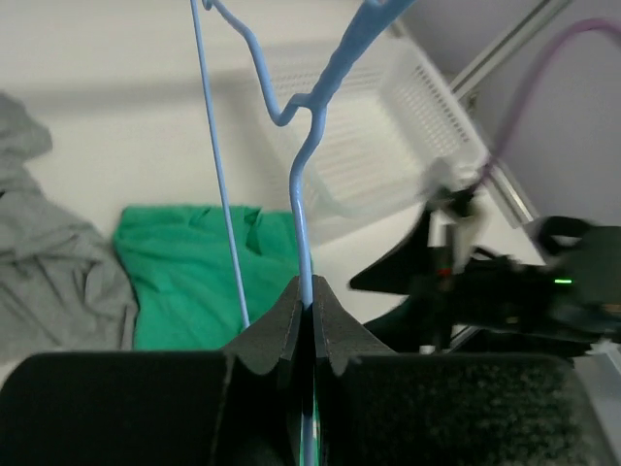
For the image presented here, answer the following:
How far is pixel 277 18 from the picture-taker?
710 millimetres

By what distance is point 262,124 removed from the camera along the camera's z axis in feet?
1.942

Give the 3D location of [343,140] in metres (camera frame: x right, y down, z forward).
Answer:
(0.053, -0.167, 0.643)

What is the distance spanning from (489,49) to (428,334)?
2.080 ft

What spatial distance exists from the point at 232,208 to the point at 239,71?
0.911 feet

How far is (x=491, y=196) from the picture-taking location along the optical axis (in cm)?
76.1

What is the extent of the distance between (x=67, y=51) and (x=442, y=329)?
576mm

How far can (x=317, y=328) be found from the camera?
93mm

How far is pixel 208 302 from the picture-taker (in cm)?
40.3

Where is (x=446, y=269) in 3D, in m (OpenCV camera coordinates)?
(0.098, 0.022, 0.276)

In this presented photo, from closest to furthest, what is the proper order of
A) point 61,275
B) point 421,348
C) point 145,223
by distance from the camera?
point 421,348, point 61,275, point 145,223

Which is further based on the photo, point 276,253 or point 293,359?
point 276,253

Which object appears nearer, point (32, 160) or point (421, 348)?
point (421, 348)

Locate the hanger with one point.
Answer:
(298, 204)

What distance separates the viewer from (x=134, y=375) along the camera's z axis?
0.107 feet

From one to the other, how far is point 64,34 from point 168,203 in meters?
0.283

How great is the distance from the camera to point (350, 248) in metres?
0.568

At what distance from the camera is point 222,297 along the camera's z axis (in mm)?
416
